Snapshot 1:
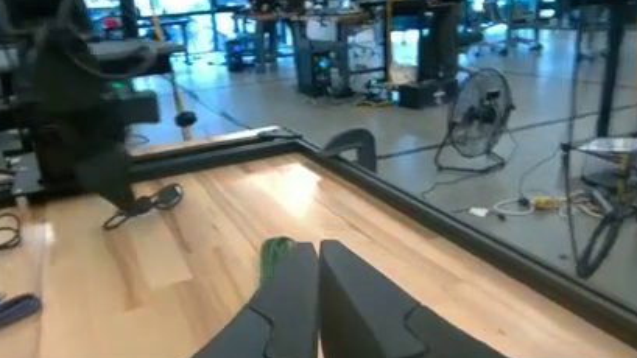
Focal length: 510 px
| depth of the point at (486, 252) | 49.0 cm |
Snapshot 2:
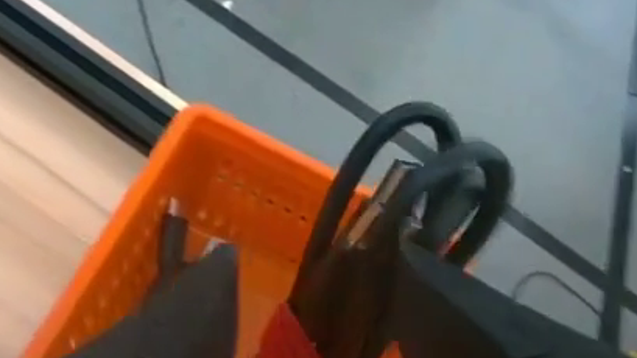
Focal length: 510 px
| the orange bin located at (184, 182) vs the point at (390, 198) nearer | the point at (390, 198) |
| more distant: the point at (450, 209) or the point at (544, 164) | the point at (544, 164) |
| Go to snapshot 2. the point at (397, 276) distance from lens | 10.5 cm |
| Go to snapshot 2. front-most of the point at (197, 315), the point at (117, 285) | the point at (197, 315) |
